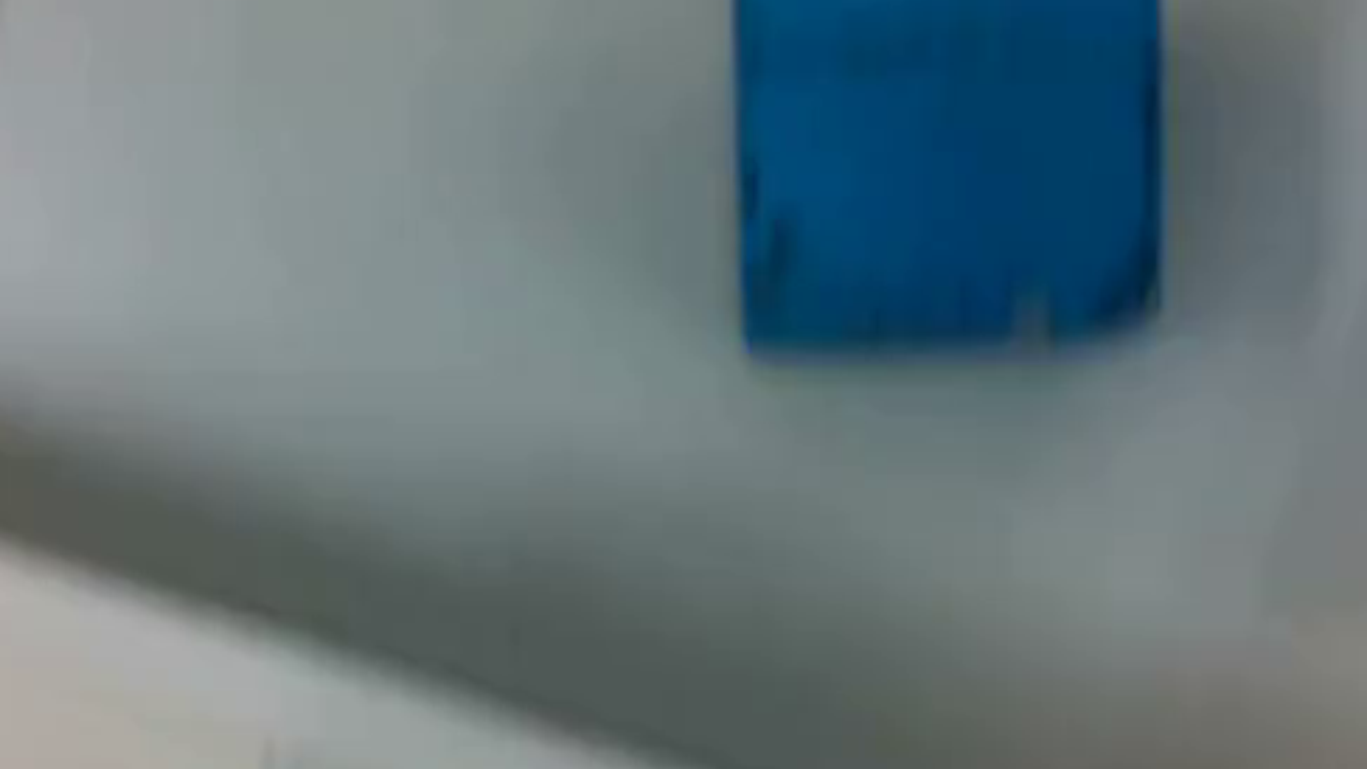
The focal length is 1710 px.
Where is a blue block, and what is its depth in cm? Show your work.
Pixel: (947, 99)
Opposite edges: (740, 149), (1158, 141)
Size in pixels = √((1158 - 740)² + (149 - 141)²) = 418 px
True size ≈ 5.2 cm
Depth = focal length · true size / size in pixels = 1710 · 5.2 / 418 = 21.3 cm
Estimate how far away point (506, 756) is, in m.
0.270
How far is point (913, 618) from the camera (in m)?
0.268
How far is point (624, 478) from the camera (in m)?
0.271
